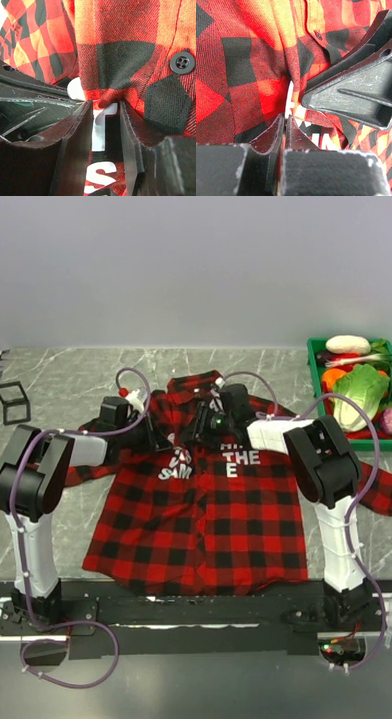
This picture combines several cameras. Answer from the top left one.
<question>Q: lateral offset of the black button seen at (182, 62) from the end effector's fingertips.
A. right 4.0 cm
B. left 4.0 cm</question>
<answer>A. right 4.0 cm</answer>
